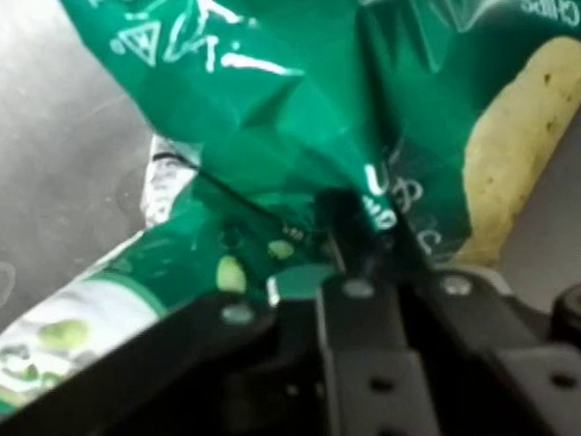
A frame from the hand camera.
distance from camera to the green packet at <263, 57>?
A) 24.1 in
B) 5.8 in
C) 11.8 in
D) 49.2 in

B

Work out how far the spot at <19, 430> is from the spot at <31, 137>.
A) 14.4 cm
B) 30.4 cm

A

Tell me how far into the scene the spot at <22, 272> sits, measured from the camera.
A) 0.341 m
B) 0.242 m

B

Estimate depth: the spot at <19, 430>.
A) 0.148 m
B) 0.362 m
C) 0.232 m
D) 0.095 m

D

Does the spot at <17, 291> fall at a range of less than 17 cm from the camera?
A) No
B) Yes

A

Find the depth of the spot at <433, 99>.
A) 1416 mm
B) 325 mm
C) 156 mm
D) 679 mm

C

